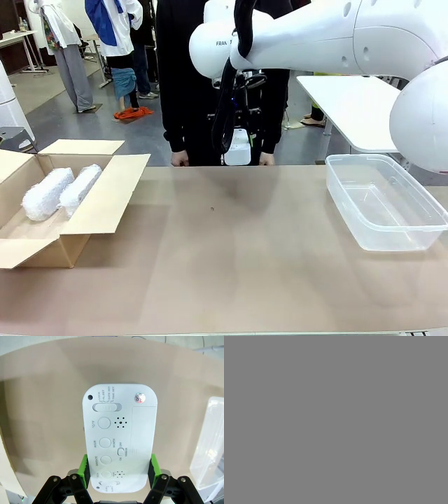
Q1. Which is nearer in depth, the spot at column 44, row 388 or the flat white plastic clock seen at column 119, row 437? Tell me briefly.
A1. Looks like the flat white plastic clock seen at column 119, row 437.

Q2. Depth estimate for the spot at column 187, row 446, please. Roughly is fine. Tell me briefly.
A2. The spot at column 187, row 446 sits about 38 centimeters away.

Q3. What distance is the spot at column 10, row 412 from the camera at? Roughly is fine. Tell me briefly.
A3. It's about 30 centimeters away.

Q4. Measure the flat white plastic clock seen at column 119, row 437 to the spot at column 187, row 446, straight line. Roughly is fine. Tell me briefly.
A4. Around 37 centimeters.

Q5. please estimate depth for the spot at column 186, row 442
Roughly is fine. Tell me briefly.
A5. Looks like 37 centimeters.

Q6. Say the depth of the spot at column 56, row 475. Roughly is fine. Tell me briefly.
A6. Roughly 39 centimeters.

